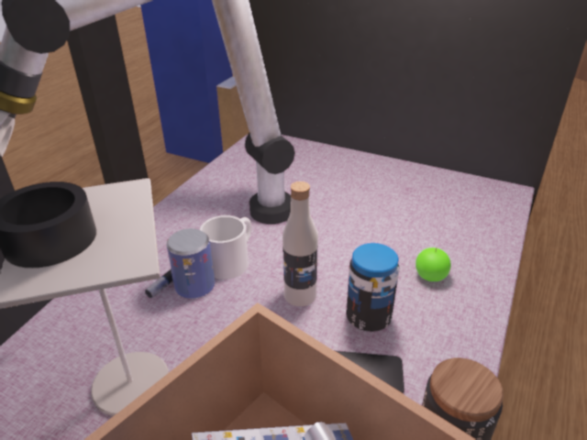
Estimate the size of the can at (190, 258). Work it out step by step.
True size ≈ 12.5 cm
Edge pixels: (185, 229), (198, 297)
Size in pixels = sqrt((198 - 185)^2 + (297 - 229)^2) = 69 px
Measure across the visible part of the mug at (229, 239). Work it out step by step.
True size ≈ 11.7 cm
Edge pixels: (222, 216), (240, 274)
Size in pixels = sqrt((240 - 222)^2 + (274 - 216)^2) = 61 px
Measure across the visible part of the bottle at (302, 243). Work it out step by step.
True size ≈ 5.7 cm
Edge pixels: (282, 243), (317, 243)
Size in pixels = 317 - 282 = 35 px
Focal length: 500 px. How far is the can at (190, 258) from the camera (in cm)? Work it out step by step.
Distance = focal length * true size / size in pixels = 500 * 12.5 / 69 = 90.6 cm
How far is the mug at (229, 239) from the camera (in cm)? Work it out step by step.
Distance = focal length * true size / size in pixels = 500 * 11.7 / 61 = 95.9 cm
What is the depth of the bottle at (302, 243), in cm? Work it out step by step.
Distance = focal length * true size / size in pixels = 500 * 5.7 / 35 = 81.4 cm
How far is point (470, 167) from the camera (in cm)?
125.1
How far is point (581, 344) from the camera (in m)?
1.70
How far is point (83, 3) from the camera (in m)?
0.69
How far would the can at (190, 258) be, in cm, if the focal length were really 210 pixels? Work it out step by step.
Distance = focal length * true size / size in pixels = 210 * 12.5 / 69 = 38.0 cm
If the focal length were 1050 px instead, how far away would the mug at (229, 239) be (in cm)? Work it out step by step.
Distance = focal length * true size / size in pixels = 1050 * 11.7 / 61 = 201.4 cm
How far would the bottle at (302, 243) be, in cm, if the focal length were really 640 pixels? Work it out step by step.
Distance = focal length * true size / size in pixels = 640 * 5.7 / 35 = 104.2 cm
